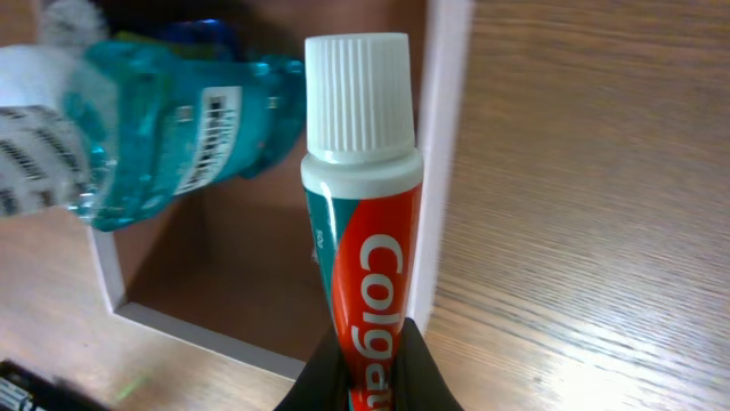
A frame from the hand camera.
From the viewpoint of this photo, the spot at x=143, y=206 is 15 cm away.
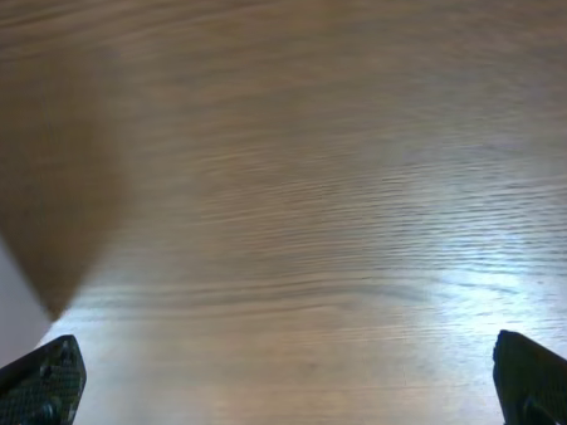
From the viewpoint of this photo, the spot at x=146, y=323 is 27 cm away.
